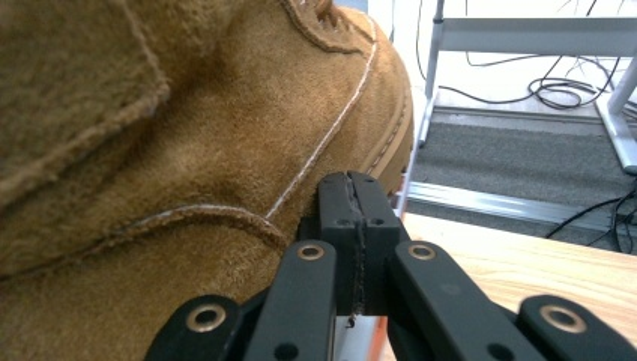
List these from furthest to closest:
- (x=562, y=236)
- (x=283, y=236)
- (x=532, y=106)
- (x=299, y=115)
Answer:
1. (x=532, y=106)
2. (x=562, y=236)
3. (x=299, y=115)
4. (x=283, y=236)

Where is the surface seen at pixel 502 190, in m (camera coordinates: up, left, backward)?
(-0.037, -0.661, -1.163)

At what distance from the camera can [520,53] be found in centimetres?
134.4

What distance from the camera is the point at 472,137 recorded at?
138.4 centimetres

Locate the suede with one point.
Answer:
(188, 136)

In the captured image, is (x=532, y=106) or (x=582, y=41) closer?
(x=582, y=41)

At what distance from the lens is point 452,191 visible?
1.185 metres

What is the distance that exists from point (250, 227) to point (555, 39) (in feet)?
5.303

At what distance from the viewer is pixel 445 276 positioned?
0.063m

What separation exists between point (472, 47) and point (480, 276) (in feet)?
4.451

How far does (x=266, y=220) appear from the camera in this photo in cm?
9.3

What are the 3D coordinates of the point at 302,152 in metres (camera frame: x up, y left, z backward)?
(0.009, 0.005, -0.109)

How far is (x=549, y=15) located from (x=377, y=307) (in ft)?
5.326

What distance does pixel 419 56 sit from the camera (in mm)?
1658

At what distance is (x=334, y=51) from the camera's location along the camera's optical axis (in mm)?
136

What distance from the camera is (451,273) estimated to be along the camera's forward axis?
0.212 feet

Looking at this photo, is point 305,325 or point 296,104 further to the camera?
point 296,104

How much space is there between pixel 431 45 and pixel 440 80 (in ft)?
1.164
